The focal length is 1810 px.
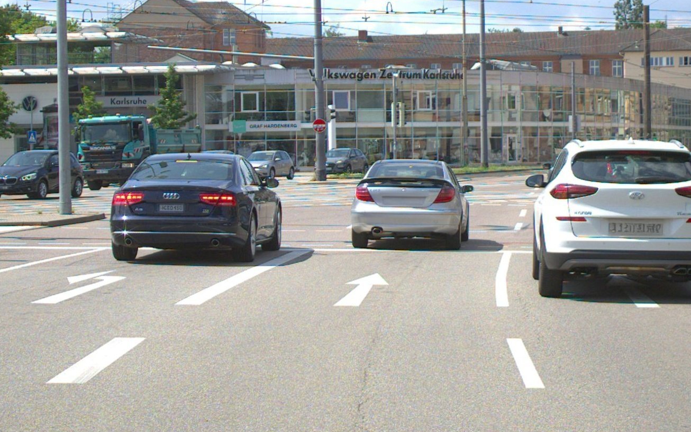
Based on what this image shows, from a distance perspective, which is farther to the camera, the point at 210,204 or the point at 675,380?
the point at 210,204

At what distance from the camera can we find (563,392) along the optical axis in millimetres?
11706

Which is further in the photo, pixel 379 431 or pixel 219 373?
pixel 219 373

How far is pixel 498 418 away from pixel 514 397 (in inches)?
40.1

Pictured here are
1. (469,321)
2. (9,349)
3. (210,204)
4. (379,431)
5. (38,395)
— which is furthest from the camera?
(210,204)

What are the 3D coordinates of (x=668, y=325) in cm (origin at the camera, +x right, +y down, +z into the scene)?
(287, 96, 1617)

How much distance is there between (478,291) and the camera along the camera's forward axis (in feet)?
64.6

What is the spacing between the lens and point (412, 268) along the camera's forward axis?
23792mm

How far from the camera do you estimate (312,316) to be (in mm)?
16625

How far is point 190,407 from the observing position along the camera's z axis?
10.8 metres

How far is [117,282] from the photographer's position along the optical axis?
2046cm

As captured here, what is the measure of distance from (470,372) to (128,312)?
16.4ft

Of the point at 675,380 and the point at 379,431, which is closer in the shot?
the point at 379,431

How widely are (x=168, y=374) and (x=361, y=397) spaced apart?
165 cm

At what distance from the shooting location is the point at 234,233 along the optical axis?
77.0 feet

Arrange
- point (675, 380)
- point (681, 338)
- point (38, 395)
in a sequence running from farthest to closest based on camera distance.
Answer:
point (681, 338) > point (675, 380) > point (38, 395)

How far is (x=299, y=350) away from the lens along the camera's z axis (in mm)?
13945

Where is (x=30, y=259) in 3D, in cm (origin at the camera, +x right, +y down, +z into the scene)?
(-421, 58, 2421)

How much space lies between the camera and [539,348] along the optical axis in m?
14.2

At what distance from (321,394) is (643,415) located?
6.68 ft

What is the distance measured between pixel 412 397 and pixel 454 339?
139 inches

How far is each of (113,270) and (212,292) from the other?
3637mm

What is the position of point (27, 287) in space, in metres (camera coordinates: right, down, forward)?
(-3.39, 0.75, 19.28)
